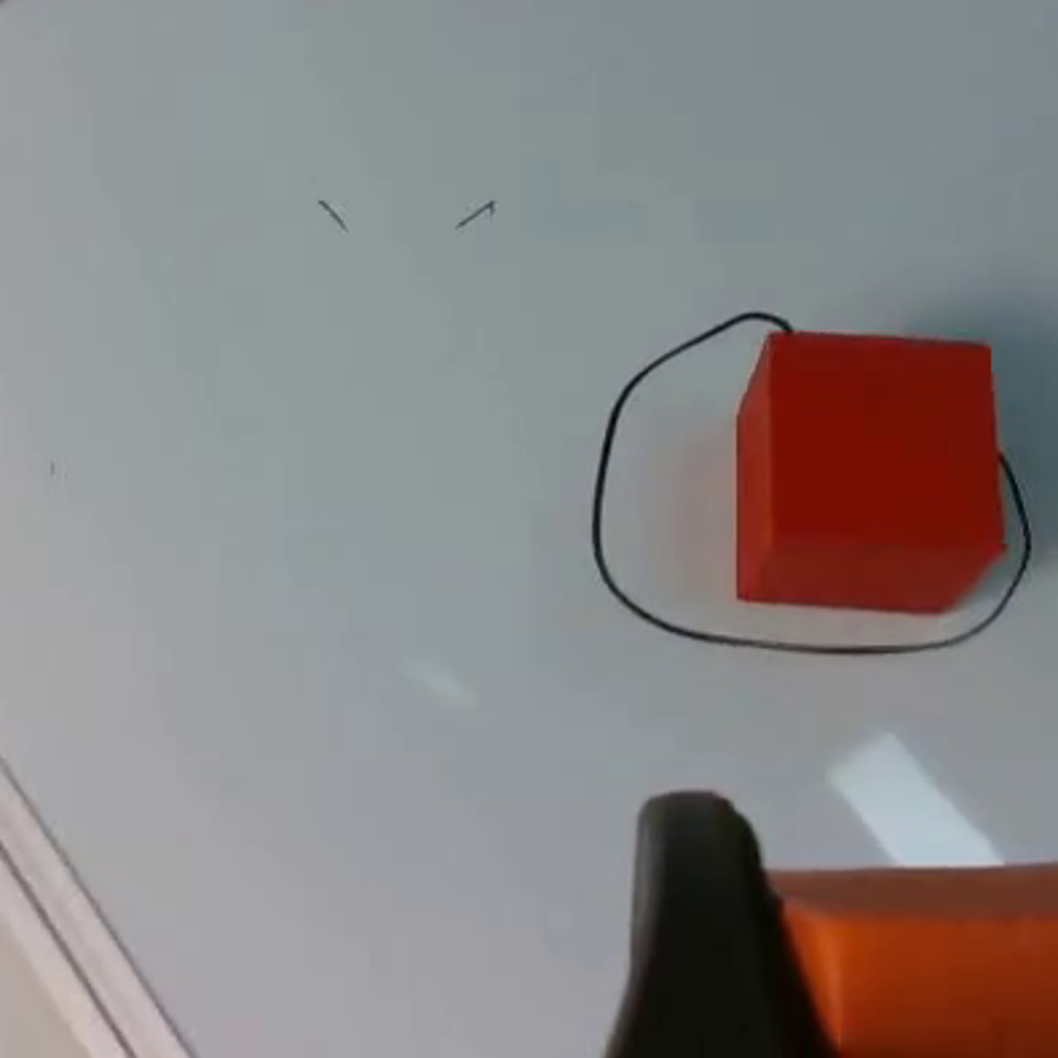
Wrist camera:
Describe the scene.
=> A red block sits on a glossy, pale surface, partly covering a hand-drawn black loop. An orange block and a dark gripper finger are at the bottom edge, and a few short pen marks are on the surface. Light reflects off the surface in places.
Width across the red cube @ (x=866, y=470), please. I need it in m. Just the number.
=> 0.064
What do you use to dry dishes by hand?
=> A dish towel
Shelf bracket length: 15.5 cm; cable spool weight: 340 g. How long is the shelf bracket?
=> The shelf bracket is 15.5 cm long.
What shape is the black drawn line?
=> It is a rough, rounded loop.
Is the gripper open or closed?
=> Can't tell; only one finger shows
